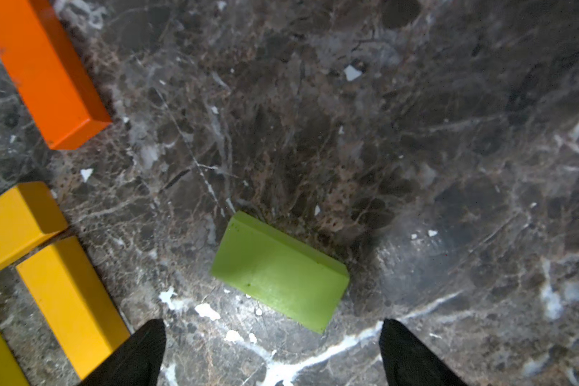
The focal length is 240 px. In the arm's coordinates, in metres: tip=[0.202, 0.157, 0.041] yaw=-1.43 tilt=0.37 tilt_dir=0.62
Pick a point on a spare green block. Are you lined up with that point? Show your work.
Spare green block: at (279, 271)
Spot straight below the gripper: (280, 296)
Offset right in the picture ~ 0.000 m
Offset up in the picture ~ 0.011 m
Picture right, in the arm's axes = (cos(yaw), sin(yaw)) = (cos(-1.43), sin(-1.43)) = (0.140, -0.990)
Picture up, in the arm's axes = (-sin(yaw), cos(yaw)) = (0.990, 0.140)
Move = offset right * picture right + offset up * picture up = 0.000 * (0.140, -0.990) + 0.011 * (0.990, 0.140) = (0.011, 0.002) m
Target = tip + move = (0.202, 0.157) + (0.011, 0.002) = (0.213, 0.159) m
Distance to move = sqrt(0.011**2 + 0.002**2) = 0.011 m
Lined up (within 0.02 m)? 0.011 < 0.02, so yes
